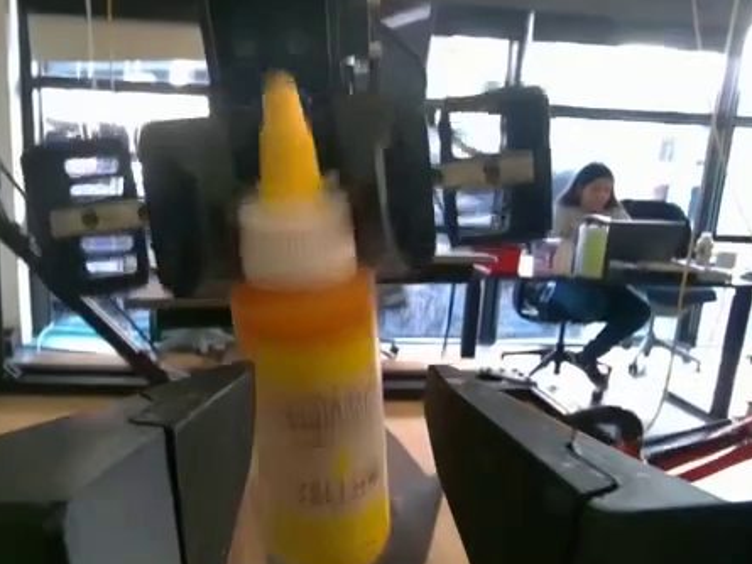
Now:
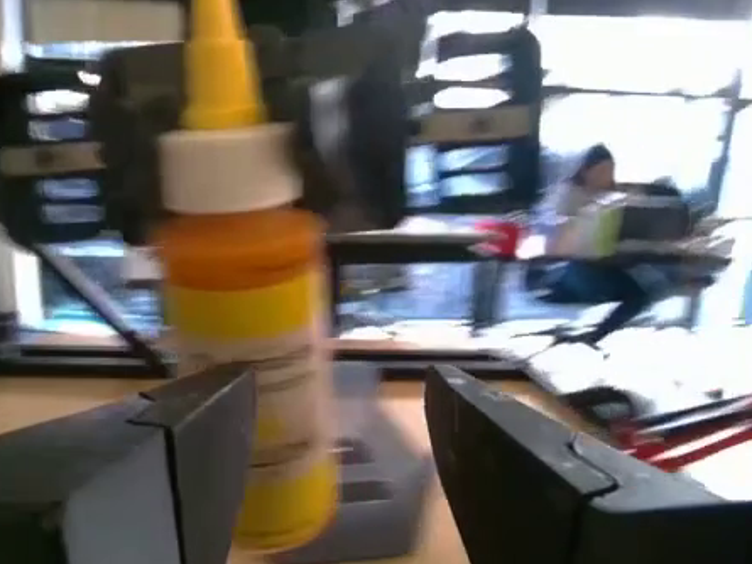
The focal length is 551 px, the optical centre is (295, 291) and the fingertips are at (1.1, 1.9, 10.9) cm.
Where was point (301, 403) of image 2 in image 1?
[361, 444]
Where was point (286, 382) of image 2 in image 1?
[348, 424]
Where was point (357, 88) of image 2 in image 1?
[388, 155]
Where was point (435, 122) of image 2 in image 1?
[448, 174]
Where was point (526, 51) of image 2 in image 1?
[536, 108]
